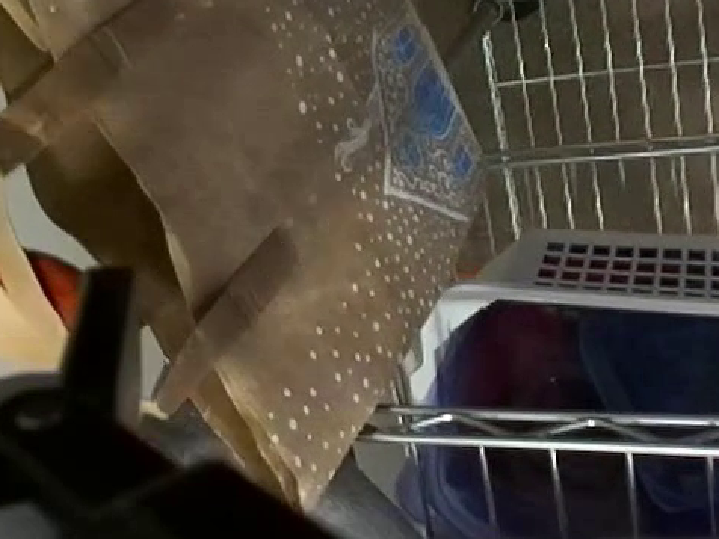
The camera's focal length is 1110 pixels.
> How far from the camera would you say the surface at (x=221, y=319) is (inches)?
16.3 in
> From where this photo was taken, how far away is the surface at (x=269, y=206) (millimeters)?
459 mm
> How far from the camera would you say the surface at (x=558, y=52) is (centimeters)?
131.0 cm
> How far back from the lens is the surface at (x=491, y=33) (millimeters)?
1280 mm
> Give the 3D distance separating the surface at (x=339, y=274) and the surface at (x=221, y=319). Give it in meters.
0.089 m
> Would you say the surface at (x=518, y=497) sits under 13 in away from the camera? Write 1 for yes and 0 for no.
0
